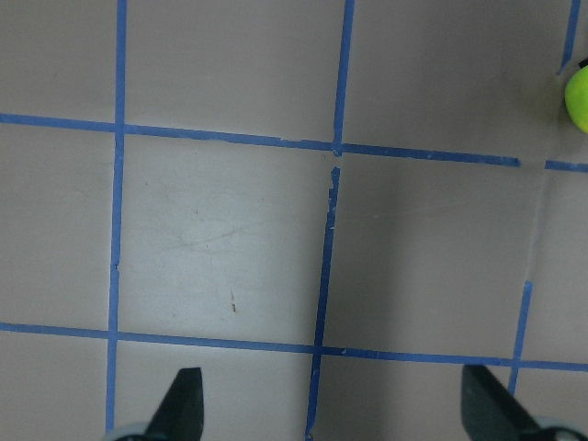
Q1. Please report the distance between the lens and the surface at 24,291. (in metres)
A1. 0.49

Q2. Please report the distance between the lens and the surface at 553,262. (in metres)
A2. 0.50

Q3. Please report the distance between the lens and the surface at 312,324. (in metres)
A3. 0.50

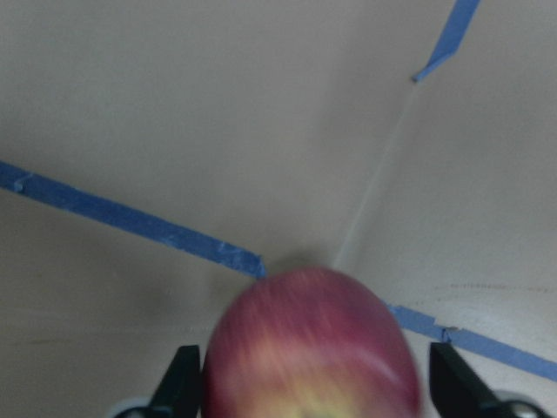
Q4. Please report the distance between the lens and the surface at 121,168. (in metres)
A4. 0.16

Q5. Please report the distance between the lens and the surface at 254,313. (in metres)
A5. 0.14

Q6. Please report the distance between the lens and the surface at 233,228. (in metres)
A6. 0.17

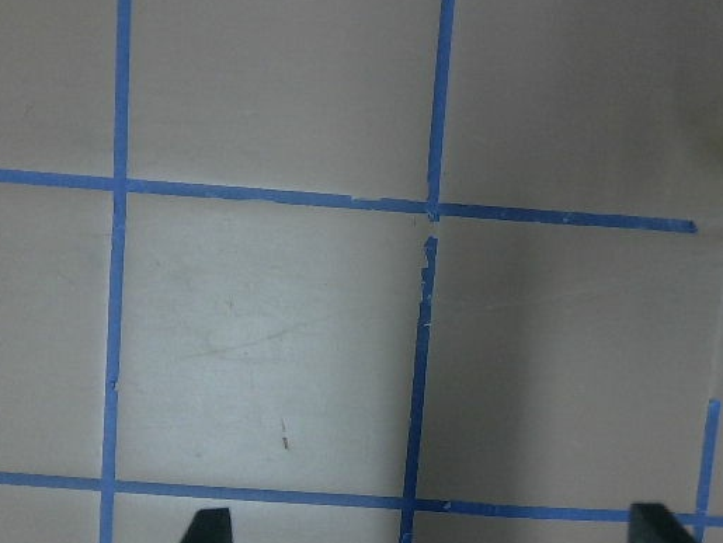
Q7. Please report the distance between the lens and the surface at 434,411. (in metres)
A7. 0.51

Q8. Please report the distance between the lens and the surface at 278,268. (in metres)
A8. 0.51

Q9. Please report the distance between the lens and the surface at 503,79. (in metres)
A9. 0.49

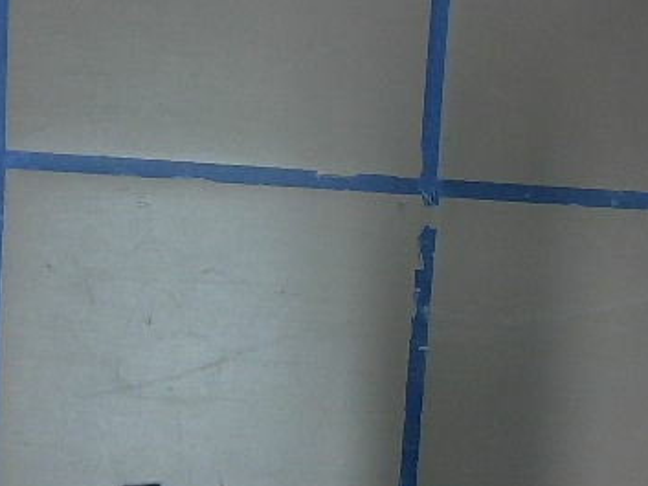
Q10. Please report the distance between the lens and the surface at 67,66. (in metres)
A10. 0.46

Q11. Please report the distance between the lens and the surface at 331,479. (in metres)
A11. 0.50

Q12. Please report the distance between the lens and the surface at 443,213. (in metres)
A12. 0.47

